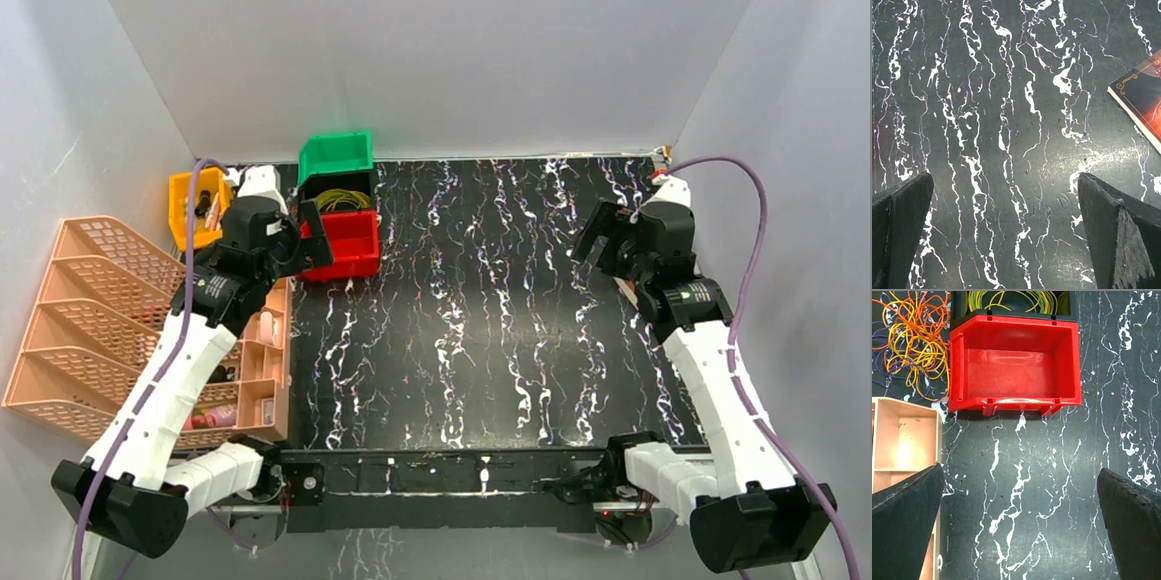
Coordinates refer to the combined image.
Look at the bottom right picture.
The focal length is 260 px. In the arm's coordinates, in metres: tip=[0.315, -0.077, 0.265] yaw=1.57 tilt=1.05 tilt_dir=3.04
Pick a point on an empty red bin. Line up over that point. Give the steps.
Empty red bin: at (1013, 402)
Going straight down, the gripper lands at: (990, 476)
Gap right in the picture ≈ 0.021 m
Gap up in the picture ≈ 0.093 m
Picture right, in the arm's axes = (cos(yaw), sin(yaw)) = (cos(1.57), sin(1.57)) = (0.001, 1.000)
Picture up, in the arm's axes = (-sin(yaw), cos(yaw)) = (-1.000, 0.001)
Move = gap right × picture right + gap up × picture up = 0.021 × (0.001, 1.000) + 0.093 × (-1.000, 0.001) = (-0.093, 0.021) m
Goal = tip + move = (0.315, -0.077) + (-0.093, 0.021) = (0.222, -0.056) m
Length of the move = √((-0.093)² + 0.021²) = 0.095 m
Lined up already (within 0.02 m)? 0.095 ≥ 0.02, so no
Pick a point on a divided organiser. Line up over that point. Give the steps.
Divided organiser: at (904, 436)
Going straight down, the gripper lands at: (990, 476)
Gap right in the picture ≈ -0.126 m
Gap up in the picture ≈ 0.055 m
Picture right, in the arm's axes = (cos(yaw), sin(yaw)) = (cos(1.57), sin(1.57)) = (0.001, 1.000)
Picture up, in the arm's axes = (-sin(yaw), cos(yaw)) = (-1.000, 0.001)
Move = gap right × picture right + gap up × picture up = -0.126 × (0.001, 1.000) + 0.055 × (-1.000, 0.001) = (-0.055, -0.126) m
Goal = tip + move = (0.315, -0.077) + (-0.055, -0.126) = (0.260, -0.203) m
Length of the move = √((-0.055)² + (-0.126)²) = 0.137 m
Lined up already (within 0.02 m)? 0.137 ≥ 0.02, so no
